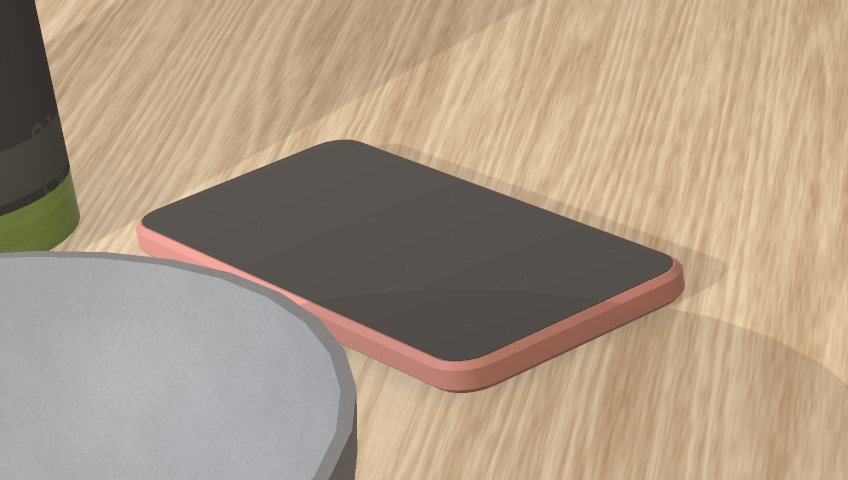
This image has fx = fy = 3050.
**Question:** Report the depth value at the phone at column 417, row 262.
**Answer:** Approximately 75.7 cm.

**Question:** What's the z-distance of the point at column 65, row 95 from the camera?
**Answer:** 93.9 cm.

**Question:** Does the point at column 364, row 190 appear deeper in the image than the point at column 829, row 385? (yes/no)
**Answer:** Yes.

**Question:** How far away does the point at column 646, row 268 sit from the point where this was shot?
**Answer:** 73.2 cm, roughly.

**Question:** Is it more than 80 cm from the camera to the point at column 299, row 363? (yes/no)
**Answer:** No.

